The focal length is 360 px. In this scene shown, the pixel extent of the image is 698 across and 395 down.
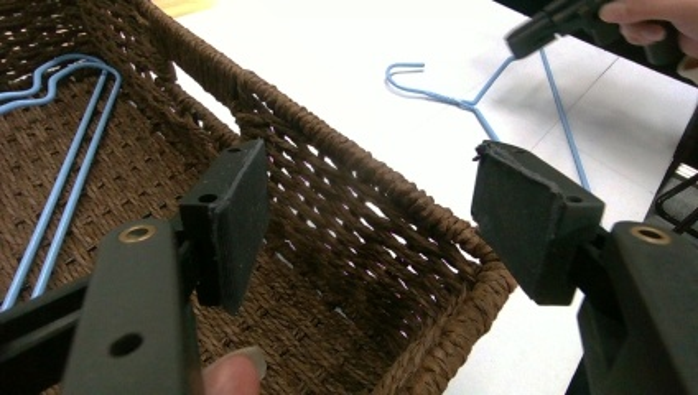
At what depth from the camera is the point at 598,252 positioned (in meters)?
0.07

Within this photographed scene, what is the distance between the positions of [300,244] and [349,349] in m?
0.07

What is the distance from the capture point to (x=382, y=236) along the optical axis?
0.514 feet

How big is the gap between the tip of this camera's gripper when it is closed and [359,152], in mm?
41

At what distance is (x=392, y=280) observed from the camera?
0.17m

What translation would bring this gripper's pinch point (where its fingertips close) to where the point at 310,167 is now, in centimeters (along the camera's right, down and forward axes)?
(-2.3, -1.0, 6.4)

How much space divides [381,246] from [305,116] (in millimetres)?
67

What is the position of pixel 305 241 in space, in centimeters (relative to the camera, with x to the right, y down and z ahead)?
(-2.5, 2.5, 20.6)

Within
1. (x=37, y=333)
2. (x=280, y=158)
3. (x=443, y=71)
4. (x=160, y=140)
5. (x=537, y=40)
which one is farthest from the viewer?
(x=443, y=71)

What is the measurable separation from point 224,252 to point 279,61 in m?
0.34

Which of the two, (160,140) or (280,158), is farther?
(160,140)

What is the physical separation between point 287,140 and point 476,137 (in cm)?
23.1

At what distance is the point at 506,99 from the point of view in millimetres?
393

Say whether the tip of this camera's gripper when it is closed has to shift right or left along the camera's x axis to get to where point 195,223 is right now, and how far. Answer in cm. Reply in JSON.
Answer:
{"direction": "left", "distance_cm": 3.8}

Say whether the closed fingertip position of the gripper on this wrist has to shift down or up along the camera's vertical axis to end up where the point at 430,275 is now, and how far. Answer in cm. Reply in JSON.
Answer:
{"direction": "down", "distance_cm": 3.7}

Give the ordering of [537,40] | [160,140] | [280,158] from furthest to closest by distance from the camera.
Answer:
[537,40] → [160,140] → [280,158]

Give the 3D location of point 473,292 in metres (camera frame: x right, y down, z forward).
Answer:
(0.039, 0.030, 0.112)

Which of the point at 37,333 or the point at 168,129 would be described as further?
the point at 168,129

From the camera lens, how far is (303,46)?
15.93 inches

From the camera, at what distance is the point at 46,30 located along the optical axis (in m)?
0.29

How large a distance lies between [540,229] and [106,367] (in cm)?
8.5

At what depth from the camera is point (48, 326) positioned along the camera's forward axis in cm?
6.3

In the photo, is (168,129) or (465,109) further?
(465,109)

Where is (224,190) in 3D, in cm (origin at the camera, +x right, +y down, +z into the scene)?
(-2.9, -0.2, 8.3)

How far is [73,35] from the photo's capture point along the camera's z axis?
1.005 ft

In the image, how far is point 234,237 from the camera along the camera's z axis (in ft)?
0.28

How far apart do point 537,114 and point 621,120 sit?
10.1 cm
